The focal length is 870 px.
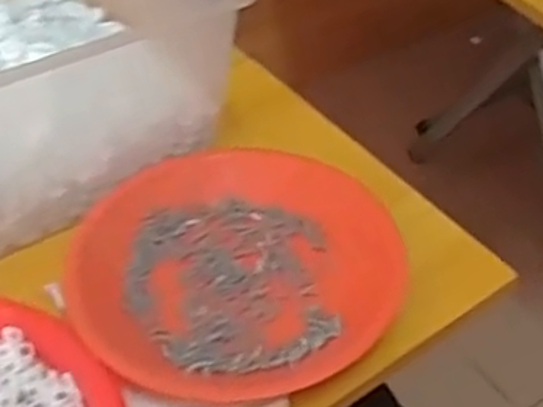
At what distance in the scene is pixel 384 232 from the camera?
0.55 m

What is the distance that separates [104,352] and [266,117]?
0.25 m

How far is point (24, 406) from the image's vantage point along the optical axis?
18.75 inches

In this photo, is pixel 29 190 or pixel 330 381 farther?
pixel 29 190

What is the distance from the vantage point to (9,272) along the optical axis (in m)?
0.55

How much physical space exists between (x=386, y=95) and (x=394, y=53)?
7.2 centimetres

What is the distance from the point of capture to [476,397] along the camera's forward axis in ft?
3.41

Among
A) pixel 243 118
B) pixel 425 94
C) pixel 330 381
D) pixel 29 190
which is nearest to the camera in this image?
pixel 330 381

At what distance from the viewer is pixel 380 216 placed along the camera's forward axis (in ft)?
1.82

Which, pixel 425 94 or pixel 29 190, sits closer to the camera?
pixel 29 190

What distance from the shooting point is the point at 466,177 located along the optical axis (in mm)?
1236

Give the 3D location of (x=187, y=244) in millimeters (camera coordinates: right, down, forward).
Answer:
(-52, 25, 561)

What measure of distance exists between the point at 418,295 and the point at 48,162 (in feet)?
0.81

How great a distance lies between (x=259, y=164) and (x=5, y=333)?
0.19m

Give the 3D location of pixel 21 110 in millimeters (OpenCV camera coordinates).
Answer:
(-160, -61, 574)

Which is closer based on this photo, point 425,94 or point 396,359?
point 396,359

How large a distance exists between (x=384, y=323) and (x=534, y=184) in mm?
681

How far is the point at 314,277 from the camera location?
0.54 meters

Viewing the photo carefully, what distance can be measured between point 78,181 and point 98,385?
14.5 centimetres

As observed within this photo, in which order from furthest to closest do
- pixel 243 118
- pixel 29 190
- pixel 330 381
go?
1. pixel 243 118
2. pixel 29 190
3. pixel 330 381

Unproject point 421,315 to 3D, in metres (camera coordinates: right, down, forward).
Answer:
(0.093, 0.069, 0.541)

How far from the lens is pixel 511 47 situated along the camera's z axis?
1.08 m

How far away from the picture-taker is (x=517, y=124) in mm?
1102
